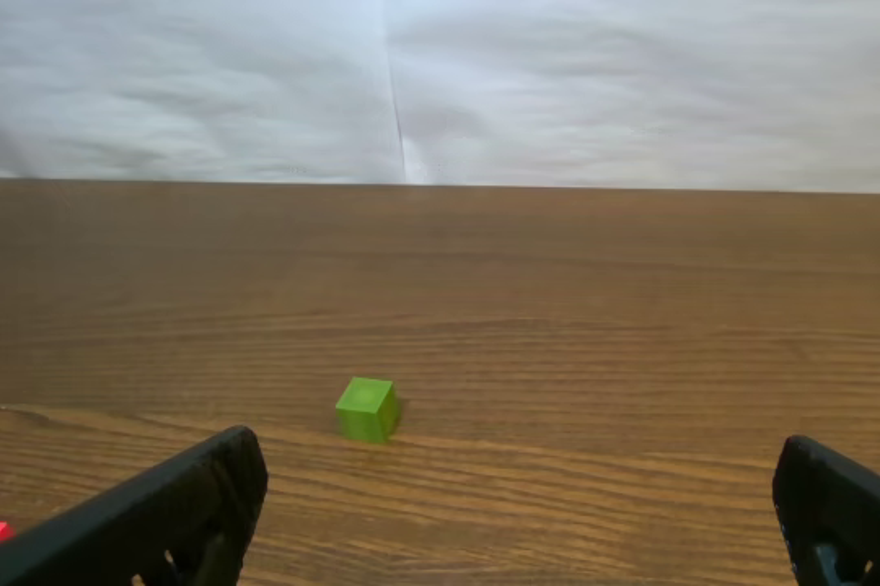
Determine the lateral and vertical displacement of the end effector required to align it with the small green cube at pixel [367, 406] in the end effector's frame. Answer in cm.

You'd move 9.1 cm left and 13.1 cm down.

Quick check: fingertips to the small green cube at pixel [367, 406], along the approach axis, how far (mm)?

About 172 mm, forward only.

